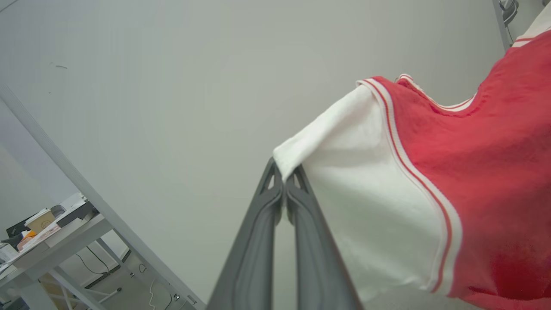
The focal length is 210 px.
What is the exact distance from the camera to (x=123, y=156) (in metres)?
0.447

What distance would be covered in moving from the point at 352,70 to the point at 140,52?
464mm

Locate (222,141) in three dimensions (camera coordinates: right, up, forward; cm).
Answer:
(-12.2, 1.4, 49.1)

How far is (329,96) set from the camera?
509 mm

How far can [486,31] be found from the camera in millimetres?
544

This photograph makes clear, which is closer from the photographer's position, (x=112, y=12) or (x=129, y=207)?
(x=112, y=12)

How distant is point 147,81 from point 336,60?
42.4 cm

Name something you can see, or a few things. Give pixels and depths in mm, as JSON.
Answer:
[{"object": "paper cup", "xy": [41, 221], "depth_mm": 529}, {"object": "plain pale wall", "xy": [172, 86], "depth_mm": 451}]

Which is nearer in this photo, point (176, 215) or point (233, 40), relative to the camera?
point (233, 40)

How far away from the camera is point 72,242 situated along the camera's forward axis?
0.613 metres

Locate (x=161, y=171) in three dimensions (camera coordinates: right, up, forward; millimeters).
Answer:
(-262, -54, 481)

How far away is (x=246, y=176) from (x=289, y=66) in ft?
0.918

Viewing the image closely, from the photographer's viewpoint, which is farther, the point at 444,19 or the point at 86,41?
the point at 444,19

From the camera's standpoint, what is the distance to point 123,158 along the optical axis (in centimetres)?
44.8

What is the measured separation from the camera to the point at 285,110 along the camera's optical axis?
499mm

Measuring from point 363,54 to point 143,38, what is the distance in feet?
1.576

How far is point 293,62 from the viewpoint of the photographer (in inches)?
18.89

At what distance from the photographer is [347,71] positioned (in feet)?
1.653
